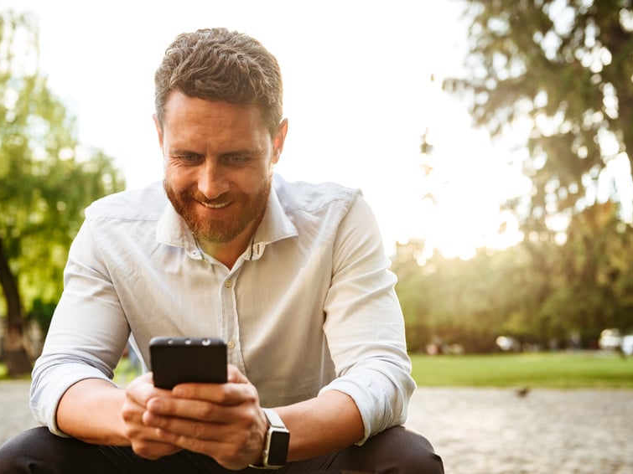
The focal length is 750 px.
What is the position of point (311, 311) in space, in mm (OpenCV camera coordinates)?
(-16, 234, 2368)

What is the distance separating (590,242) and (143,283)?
51.1 ft

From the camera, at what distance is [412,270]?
8.37 m

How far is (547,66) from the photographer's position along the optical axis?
14.9 metres

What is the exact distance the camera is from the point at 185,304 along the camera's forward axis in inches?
92.2

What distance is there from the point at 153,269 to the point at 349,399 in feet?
2.59

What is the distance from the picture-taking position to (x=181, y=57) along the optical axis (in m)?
2.21

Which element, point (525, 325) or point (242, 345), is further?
point (525, 325)

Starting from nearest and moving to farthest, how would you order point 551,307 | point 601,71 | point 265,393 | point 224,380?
point 224,380
point 265,393
point 601,71
point 551,307

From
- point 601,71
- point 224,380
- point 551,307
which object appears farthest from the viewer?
point 551,307

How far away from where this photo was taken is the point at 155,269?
2.39 meters

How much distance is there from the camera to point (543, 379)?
2058cm

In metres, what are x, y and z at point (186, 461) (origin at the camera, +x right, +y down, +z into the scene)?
(-0.38, 0.66, 2.21)

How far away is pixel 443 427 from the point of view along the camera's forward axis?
9.80 m

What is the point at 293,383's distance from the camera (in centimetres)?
238

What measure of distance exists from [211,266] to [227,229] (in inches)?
6.0

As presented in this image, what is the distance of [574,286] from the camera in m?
17.6

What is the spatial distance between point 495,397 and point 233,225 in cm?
1384

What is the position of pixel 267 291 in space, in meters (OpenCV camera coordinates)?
(-0.16, 0.17, 2.38)

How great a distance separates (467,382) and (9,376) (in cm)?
1372

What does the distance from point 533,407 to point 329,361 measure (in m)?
11.1

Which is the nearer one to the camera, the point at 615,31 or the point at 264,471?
the point at 264,471

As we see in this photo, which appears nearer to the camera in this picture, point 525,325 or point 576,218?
point 576,218
